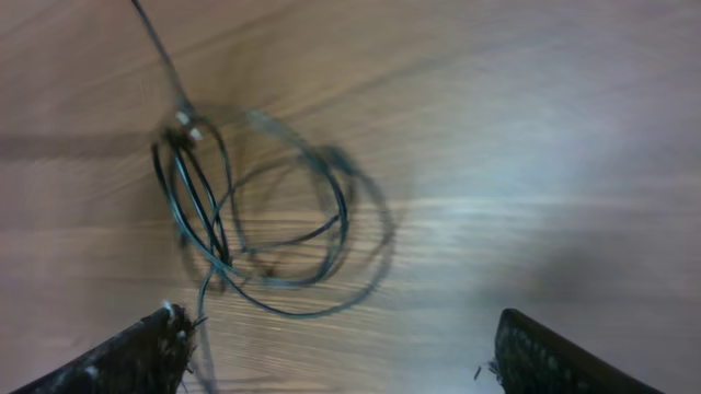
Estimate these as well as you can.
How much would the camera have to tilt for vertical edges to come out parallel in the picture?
64 degrees

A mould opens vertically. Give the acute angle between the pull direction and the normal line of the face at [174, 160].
0 degrees

